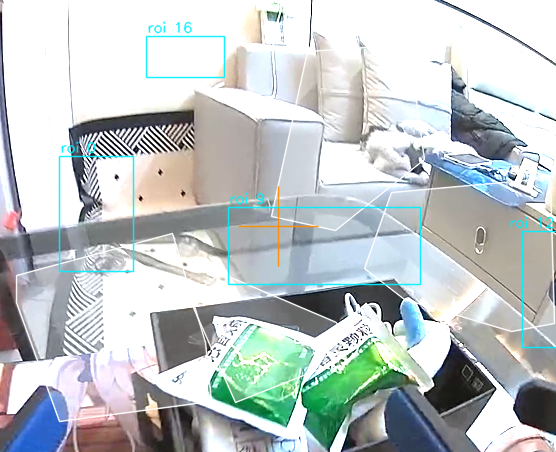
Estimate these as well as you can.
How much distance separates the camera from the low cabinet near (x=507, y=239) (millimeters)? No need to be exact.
I'd say 713 mm.
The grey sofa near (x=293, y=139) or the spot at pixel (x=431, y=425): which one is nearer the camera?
It's the spot at pixel (x=431, y=425).
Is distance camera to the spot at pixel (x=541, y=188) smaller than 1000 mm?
yes
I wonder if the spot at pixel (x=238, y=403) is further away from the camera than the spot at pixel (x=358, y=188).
no
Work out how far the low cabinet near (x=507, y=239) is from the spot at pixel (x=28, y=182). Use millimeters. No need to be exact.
Roughly 1239 mm.
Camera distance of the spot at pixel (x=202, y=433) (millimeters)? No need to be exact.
It's about 149 mm away.
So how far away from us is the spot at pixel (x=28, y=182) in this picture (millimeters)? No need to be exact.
That's 924 mm.
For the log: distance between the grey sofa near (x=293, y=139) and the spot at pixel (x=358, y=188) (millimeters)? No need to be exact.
roughly 265 mm
